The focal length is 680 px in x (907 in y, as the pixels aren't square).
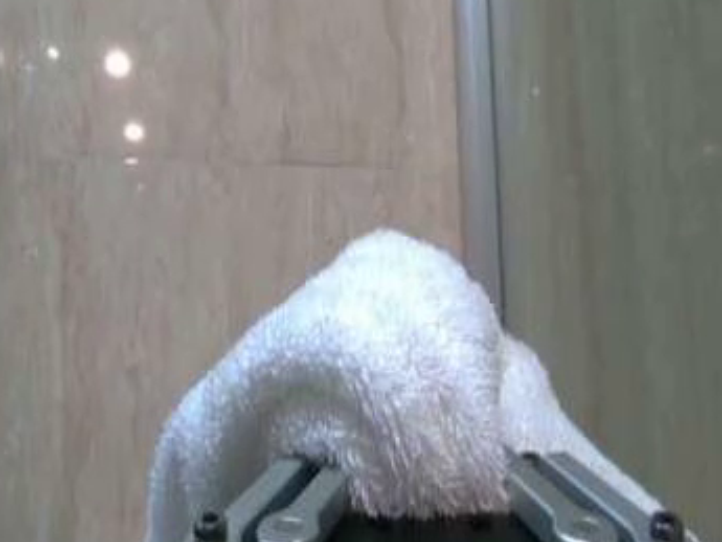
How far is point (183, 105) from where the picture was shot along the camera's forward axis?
0.689m

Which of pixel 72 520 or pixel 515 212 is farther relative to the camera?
pixel 515 212

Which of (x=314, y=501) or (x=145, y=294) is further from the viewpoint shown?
(x=145, y=294)

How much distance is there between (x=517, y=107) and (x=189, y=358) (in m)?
0.408

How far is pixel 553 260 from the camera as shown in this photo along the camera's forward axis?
0.768m

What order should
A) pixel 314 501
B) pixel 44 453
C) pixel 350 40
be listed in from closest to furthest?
pixel 314 501 → pixel 44 453 → pixel 350 40

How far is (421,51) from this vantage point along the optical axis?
0.762 m

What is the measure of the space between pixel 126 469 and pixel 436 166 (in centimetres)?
39.4

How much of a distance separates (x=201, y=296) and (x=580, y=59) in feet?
1.657

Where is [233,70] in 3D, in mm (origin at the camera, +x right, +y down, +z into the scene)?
(-134, -159, 705)

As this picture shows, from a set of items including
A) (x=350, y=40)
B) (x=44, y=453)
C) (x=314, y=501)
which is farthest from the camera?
(x=350, y=40)

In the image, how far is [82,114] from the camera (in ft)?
2.175

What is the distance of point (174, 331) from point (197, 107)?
0.171 meters

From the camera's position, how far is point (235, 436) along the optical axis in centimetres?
17.6

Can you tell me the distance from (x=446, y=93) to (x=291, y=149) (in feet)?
0.612

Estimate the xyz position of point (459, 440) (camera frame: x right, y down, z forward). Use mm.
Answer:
(23, 30, 161)

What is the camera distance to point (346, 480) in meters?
0.161

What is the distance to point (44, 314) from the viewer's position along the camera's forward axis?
0.643 m

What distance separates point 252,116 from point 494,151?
26.6cm

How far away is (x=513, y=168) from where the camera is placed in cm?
74.8

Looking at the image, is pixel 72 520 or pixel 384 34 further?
pixel 384 34

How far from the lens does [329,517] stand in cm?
15.0

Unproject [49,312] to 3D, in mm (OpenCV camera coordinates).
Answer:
(-292, 28, 645)
